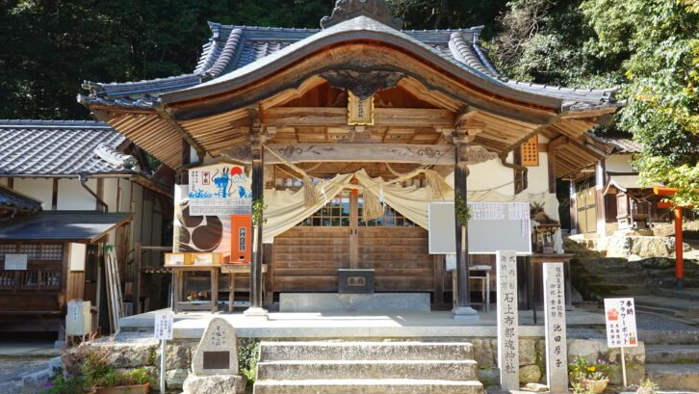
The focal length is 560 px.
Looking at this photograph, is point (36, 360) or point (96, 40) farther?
point (96, 40)

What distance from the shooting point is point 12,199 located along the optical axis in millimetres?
12856

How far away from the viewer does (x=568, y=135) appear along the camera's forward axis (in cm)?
1085

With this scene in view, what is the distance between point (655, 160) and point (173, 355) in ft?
30.1

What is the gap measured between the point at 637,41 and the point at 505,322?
13111 millimetres

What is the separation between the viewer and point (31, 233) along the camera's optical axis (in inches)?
466

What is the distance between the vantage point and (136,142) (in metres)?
10.2

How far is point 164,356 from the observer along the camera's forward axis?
7168 millimetres

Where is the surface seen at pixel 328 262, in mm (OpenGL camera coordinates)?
(-429, -1357, -11532)

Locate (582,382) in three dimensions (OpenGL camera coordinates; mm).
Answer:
(3079, -2450, -7330)

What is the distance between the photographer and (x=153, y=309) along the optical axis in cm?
1763

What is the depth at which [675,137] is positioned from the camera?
13714 mm

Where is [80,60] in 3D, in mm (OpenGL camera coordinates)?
(-11332, 5758, -23416)

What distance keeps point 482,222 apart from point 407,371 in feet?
14.1

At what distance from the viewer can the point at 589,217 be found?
24265 millimetres

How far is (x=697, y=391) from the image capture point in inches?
303

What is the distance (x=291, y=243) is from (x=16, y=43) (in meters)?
17.4

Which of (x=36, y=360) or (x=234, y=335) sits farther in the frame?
(x=36, y=360)

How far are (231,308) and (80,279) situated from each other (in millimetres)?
4890

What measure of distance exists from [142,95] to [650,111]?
11.1 meters

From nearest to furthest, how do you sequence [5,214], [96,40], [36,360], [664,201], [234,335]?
[234,335], [36,360], [5,214], [664,201], [96,40]

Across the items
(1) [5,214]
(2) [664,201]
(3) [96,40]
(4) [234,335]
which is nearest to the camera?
(4) [234,335]
